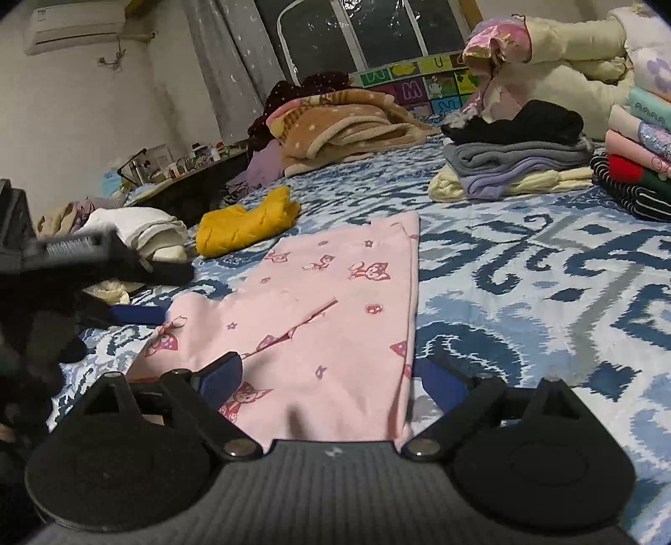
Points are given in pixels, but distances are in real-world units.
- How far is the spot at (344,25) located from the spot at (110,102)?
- around 161 cm
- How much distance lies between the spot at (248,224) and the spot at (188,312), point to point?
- around 28 cm
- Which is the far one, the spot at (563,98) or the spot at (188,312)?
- the spot at (563,98)
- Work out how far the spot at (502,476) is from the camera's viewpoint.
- around 4 cm
